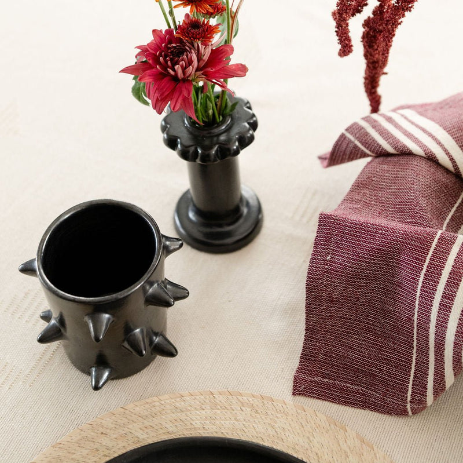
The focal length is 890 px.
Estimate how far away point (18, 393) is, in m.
0.68
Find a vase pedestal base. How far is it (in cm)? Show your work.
Pixel: (221, 226)
Edges: (176, 227), (261, 221)
Size in pixels = sqrt((261 - 176)**2 + (227 - 221)**2) = 85 px
Physical size ~ 7.2 cm
Depth = focal length * physical size / size in pixels = 890 * 7.2 / 85 = 75.4 cm
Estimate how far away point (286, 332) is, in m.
0.70
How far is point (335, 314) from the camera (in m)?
0.67
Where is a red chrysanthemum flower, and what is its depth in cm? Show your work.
Pixel: (180, 69)
Edges: (121, 72), (245, 66)
Size in pixels = sqrt((245 - 121)**2 + (72 - 66)**2) = 124 px
Physical size ~ 8.0 cm
Depth = focal length * physical size / size in pixels = 890 * 8.0 / 124 = 57.4 cm
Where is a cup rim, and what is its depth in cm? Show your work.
Pixel: (107, 296)
Edges: (37, 272), (160, 233)
Size in pixels = sqrt((160 - 37)**2 + (272 - 233)**2) = 129 px
Physical size ~ 8.6 cm
Depth = focal length * physical size / size in pixels = 890 * 8.6 / 129 = 59.3 cm
